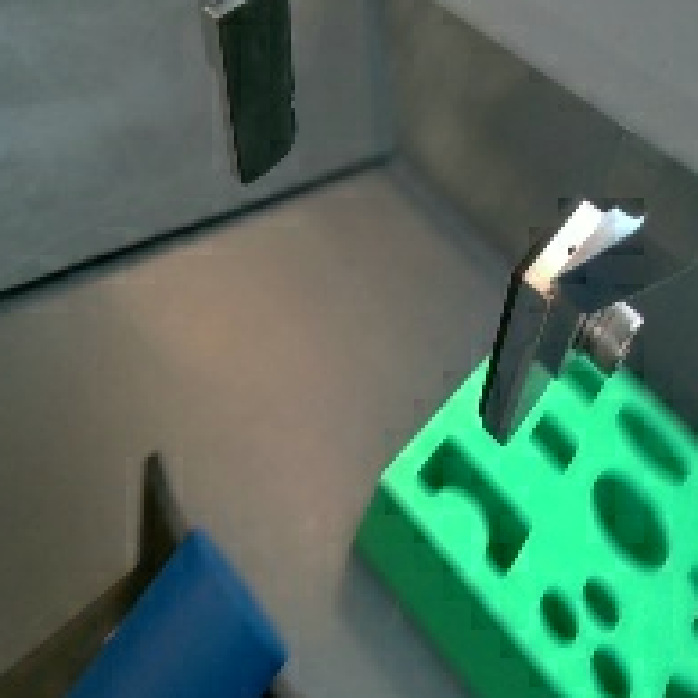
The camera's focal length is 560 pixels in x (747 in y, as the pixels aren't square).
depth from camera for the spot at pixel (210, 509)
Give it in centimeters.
31.7

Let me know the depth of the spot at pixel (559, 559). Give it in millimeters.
311

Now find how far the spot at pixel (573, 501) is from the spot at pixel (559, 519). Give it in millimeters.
19

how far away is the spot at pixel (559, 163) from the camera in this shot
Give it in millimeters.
527

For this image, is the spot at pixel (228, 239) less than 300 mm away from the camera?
nope

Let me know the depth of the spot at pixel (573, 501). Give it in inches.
13.4

